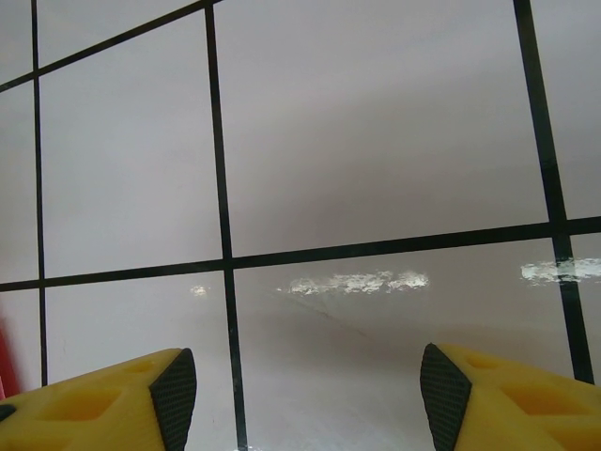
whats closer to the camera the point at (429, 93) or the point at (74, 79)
The point at (429, 93).
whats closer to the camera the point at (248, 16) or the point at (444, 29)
The point at (444, 29).
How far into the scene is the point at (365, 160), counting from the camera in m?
0.114 meters.
